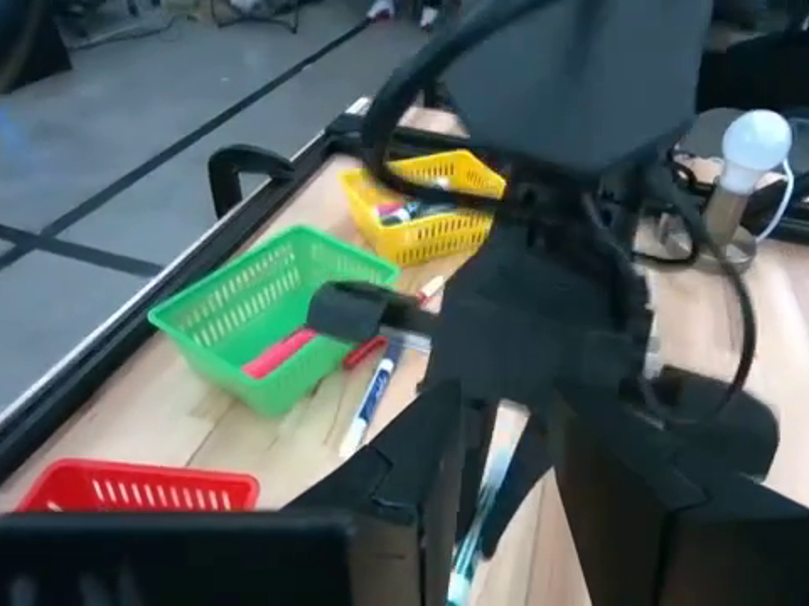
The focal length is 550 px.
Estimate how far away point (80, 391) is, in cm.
38.1
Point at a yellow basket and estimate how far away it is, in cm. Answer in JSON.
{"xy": [410, 243], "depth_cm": 51.2}
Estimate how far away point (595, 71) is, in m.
0.126
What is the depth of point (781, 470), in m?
0.387
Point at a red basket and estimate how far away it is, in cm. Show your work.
Location: (80, 485)
Endpoints: (34, 485), (257, 485)
Apparent size = 257 - 34 = 223 px
Actual size ≈ 11.2 cm
Distance = focal length × actual size / apparent size = 550 × 11.2 / 223 = 27.6 cm
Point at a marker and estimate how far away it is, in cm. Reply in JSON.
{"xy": [380, 381], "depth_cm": 41.2}
